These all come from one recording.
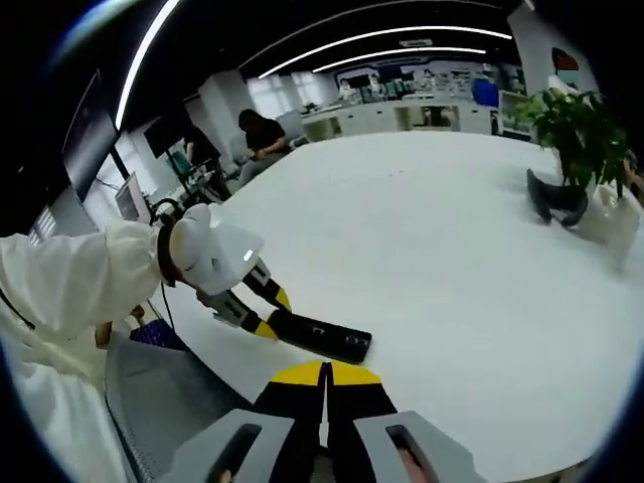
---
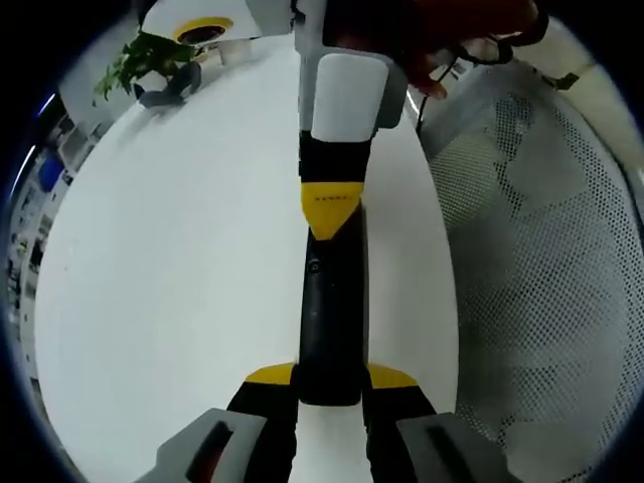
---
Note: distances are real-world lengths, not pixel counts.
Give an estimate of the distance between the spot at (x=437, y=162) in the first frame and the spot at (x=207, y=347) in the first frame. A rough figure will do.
Roughly 732mm in a straight line.

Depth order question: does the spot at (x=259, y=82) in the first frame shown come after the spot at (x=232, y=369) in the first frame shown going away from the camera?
Yes

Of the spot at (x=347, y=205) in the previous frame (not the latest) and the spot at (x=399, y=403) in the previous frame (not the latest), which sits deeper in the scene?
The spot at (x=347, y=205) in the previous frame (not the latest) sits farther back.

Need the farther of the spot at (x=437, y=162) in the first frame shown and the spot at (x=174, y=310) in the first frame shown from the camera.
The spot at (x=437, y=162) in the first frame shown lies farther out.

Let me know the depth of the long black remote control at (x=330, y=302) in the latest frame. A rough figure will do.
It's 119mm away.

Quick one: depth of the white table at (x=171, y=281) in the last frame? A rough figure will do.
I'd say 145mm.

